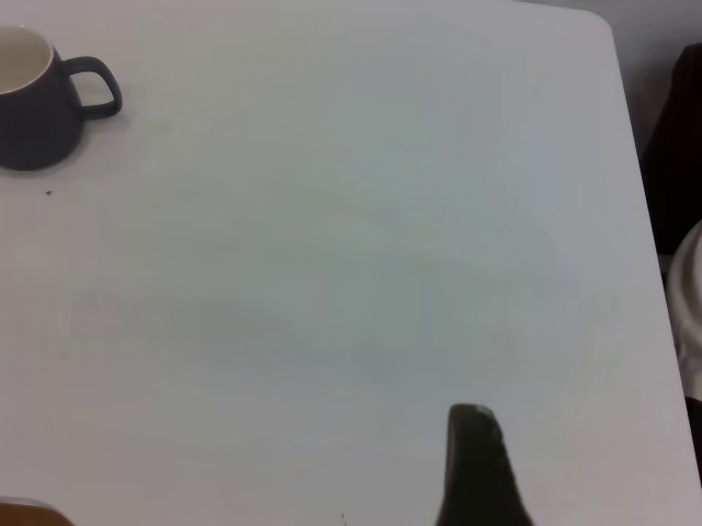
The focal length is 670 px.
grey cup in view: yes
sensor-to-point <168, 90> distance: 0.618 m
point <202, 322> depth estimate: 0.503 m
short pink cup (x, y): not visible
